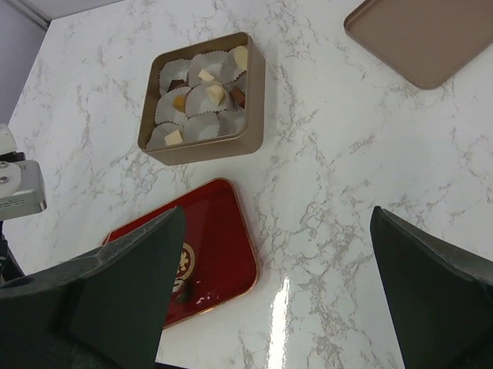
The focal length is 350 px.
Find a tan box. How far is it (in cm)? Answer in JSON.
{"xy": [245, 141], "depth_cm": 48.1}
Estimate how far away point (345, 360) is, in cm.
37.1
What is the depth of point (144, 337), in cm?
10.6
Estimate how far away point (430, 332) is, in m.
0.091
